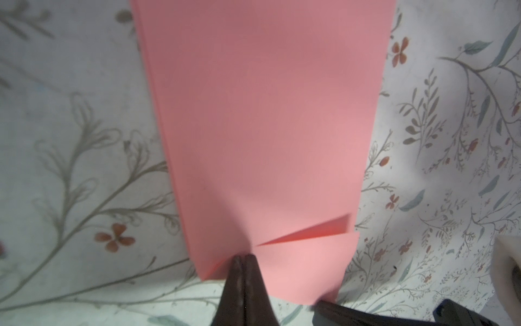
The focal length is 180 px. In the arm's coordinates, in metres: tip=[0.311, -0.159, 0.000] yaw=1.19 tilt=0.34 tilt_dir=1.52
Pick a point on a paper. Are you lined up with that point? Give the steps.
Paper: at (264, 72)
Going straight down, the gripper lands at: (241, 261)
Gap right in the image ≈ 0.010 m
Gap up in the image ≈ 0.086 m
Image right, in the arm's axes = (cos(yaw), sin(yaw)) = (cos(1.19), sin(1.19)) = (0.372, 0.928)
Image up, in the arm's axes = (-sin(yaw), cos(yaw)) = (-0.928, 0.372)
Move = gap right × image right + gap up × image up = 0.010 × (0.372, 0.928) + 0.086 × (-0.928, 0.372) = (-0.076, 0.041) m
New position = tip + move = (0.311, -0.159) + (-0.076, 0.041) = (0.235, -0.118) m
Distance to move = √((-0.076)² + 0.041²) = 0.086 m
Lined up (within 0.02 m)? 0.086 ≥ 0.02, so no
